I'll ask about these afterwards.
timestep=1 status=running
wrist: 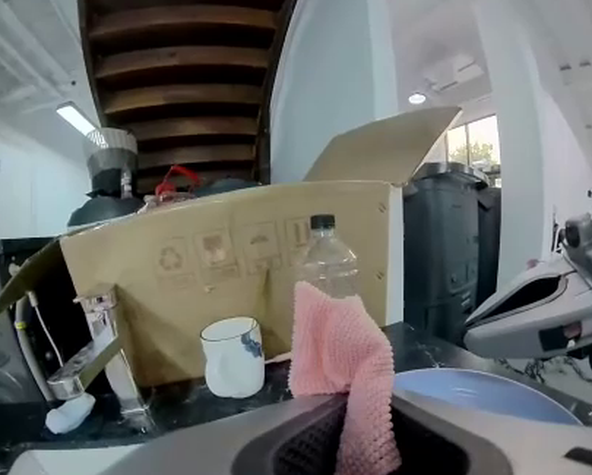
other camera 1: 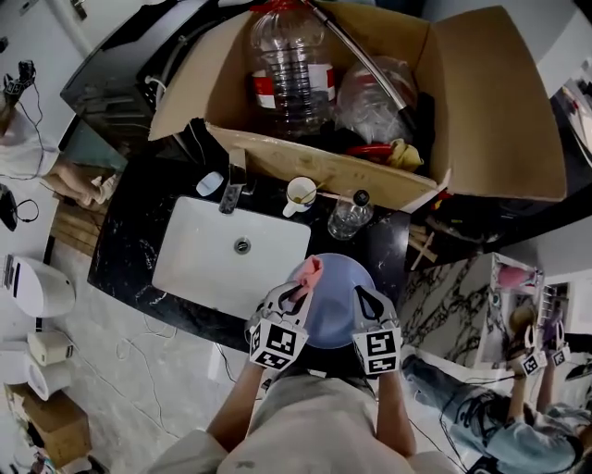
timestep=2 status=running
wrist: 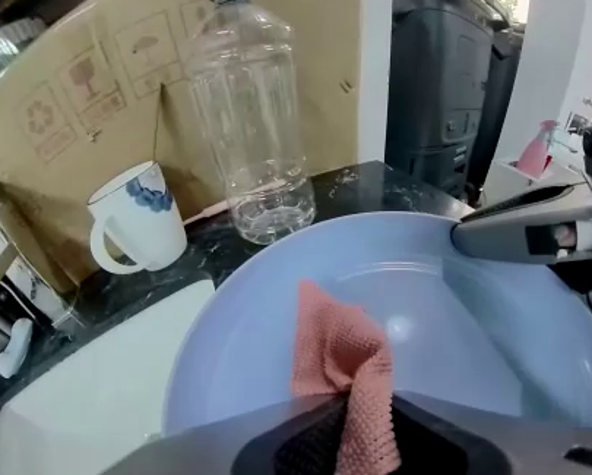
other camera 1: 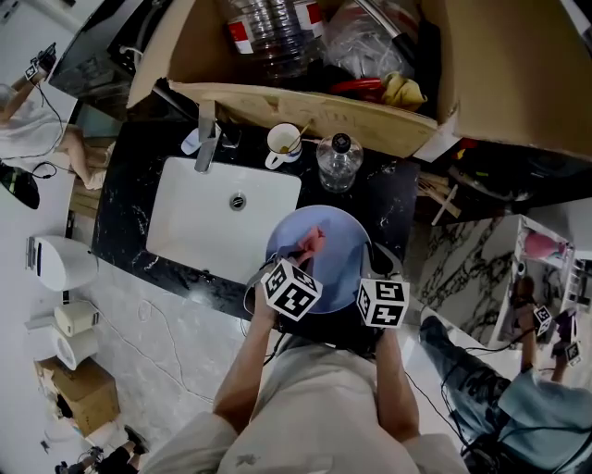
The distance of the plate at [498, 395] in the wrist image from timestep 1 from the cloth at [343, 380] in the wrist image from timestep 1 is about 22.4 centimeters.
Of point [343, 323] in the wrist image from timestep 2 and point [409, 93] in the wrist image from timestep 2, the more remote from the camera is point [409, 93] in the wrist image from timestep 2.
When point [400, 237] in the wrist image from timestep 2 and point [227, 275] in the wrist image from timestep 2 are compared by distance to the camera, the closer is point [400, 237] in the wrist image from timestep 2.
